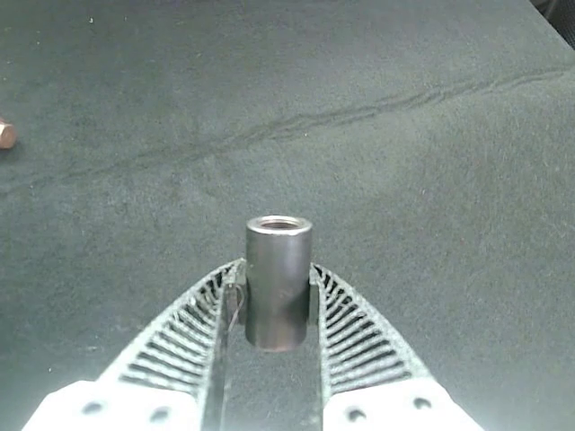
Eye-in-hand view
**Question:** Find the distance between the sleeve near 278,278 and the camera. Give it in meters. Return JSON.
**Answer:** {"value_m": 0.119}

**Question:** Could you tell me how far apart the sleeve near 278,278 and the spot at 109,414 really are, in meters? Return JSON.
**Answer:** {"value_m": 0.057}

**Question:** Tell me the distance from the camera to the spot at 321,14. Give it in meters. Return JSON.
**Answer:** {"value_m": 0.374}

